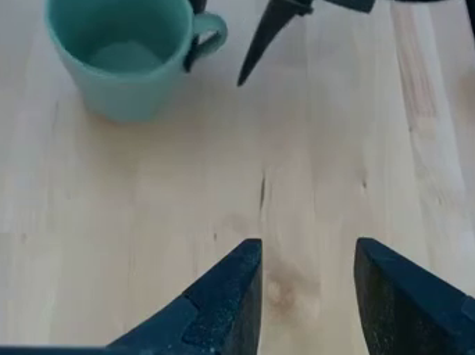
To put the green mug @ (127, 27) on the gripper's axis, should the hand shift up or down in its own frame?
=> Up
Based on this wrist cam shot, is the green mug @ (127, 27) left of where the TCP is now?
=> Yep
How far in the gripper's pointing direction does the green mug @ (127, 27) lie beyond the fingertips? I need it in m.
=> Roughly 0.274 metres
